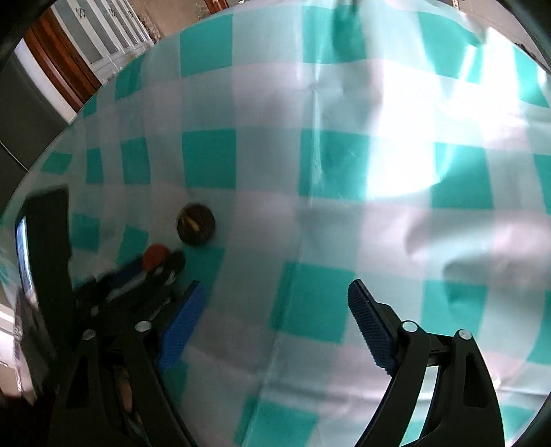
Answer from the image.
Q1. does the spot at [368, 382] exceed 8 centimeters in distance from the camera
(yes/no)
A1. Yes

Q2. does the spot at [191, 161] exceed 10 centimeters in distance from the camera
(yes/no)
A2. Yes

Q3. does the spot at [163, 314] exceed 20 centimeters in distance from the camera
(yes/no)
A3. No

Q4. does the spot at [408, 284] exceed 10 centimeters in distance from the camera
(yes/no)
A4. Yes

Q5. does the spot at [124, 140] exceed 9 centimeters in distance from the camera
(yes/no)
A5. Yes

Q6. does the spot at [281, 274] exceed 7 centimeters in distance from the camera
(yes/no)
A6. Yes

